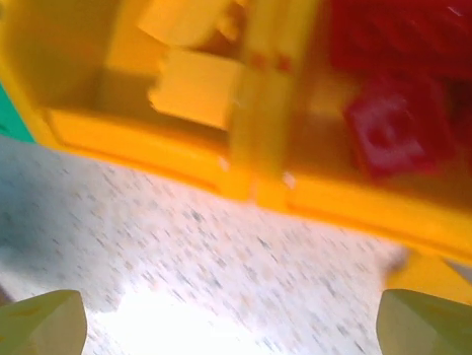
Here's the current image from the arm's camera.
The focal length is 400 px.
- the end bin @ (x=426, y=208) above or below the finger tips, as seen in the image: above
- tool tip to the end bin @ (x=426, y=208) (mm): 99
